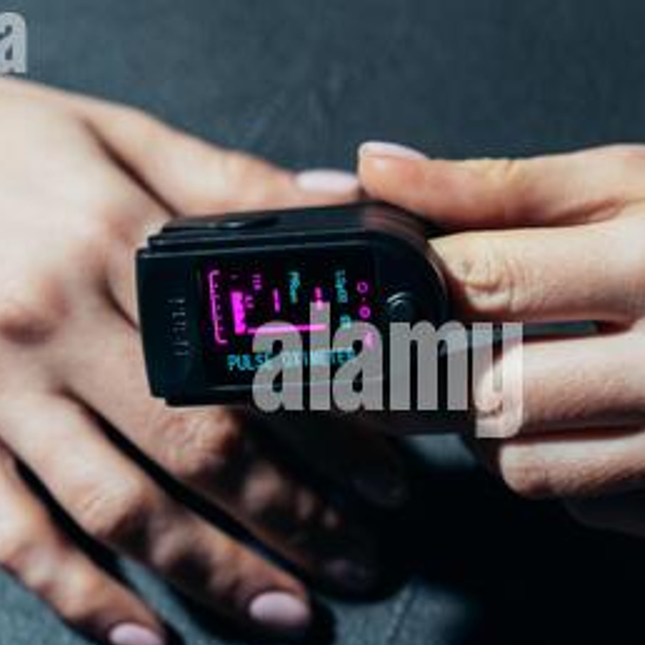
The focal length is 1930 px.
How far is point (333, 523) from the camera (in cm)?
42.2
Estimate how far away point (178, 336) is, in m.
0.364
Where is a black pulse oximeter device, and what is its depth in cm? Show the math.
Pixel: (276, 288)
Endpoints: (141, 326), (428, 246)
Apparent size = sqrt((428 - 141)^2 + (326 - 246)^2) = 298 px
True size ≈ 5.6 cm
Depth = focal length * true size / apparent size = 1930 * 5.6 / 298 = 36.3 cm
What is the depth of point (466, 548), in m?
0.427
